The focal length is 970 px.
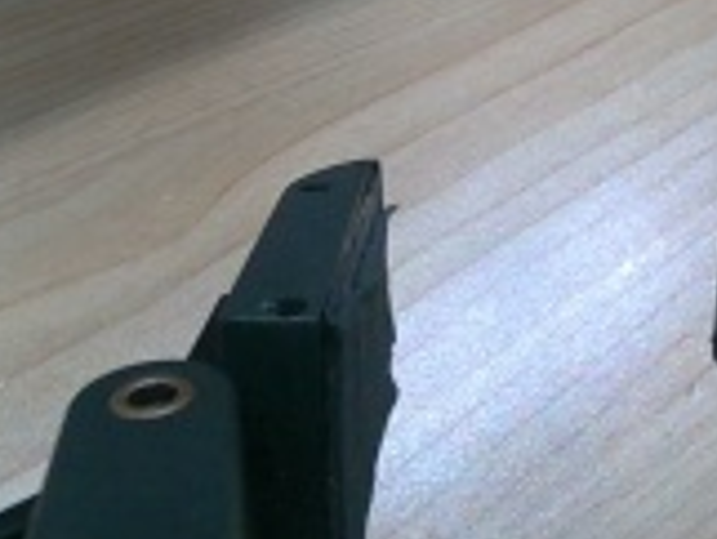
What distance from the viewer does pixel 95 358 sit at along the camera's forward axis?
0.499ft

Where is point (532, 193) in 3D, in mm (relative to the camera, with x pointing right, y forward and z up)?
(32, 172, 14)

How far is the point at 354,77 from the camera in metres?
0.18

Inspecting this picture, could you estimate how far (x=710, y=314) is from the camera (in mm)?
160

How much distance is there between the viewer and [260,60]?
0.18 m

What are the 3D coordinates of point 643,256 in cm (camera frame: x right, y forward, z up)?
(5.0, 16.6, 0.2)

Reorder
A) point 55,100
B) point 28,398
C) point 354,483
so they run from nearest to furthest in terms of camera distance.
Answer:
point 354,483 → point 28,398 → point 55,100

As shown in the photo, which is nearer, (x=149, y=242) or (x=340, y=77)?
(x=149, y=242)

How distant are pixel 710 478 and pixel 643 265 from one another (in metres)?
0.04

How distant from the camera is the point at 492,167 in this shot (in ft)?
0.57

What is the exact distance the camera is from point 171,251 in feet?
0.53

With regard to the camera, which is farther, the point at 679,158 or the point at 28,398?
the point at 679,158

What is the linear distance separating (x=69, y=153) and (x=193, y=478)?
11.3 centimetres

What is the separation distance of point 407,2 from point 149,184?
65 millimetres

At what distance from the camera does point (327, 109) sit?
0.18 m

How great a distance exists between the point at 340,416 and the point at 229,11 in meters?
0.13

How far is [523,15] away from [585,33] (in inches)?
0.52

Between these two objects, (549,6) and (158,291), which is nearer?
(158,291)

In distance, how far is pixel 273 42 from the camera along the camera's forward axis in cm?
18.7

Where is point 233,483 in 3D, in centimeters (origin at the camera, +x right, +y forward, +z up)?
(-0.8, 6.8, -1.5)

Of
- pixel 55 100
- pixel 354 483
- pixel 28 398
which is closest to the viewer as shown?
pixel 354 483

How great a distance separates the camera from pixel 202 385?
80 mm

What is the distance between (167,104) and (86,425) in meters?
0.11
